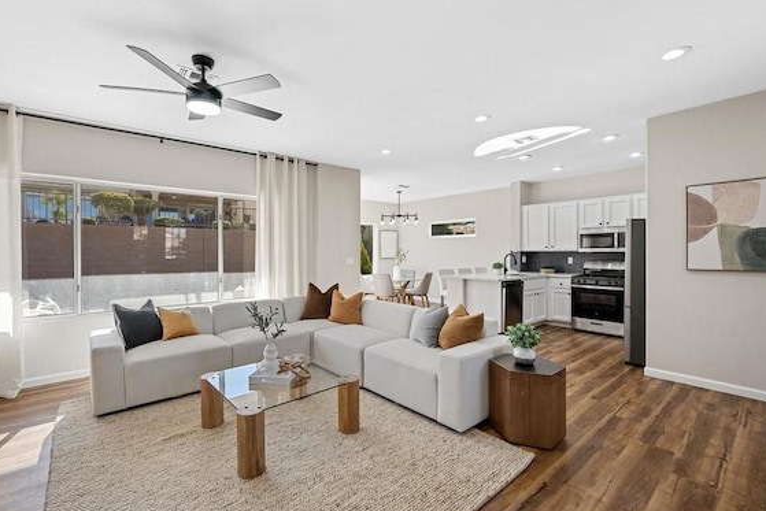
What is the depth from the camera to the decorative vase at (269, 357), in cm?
273.5
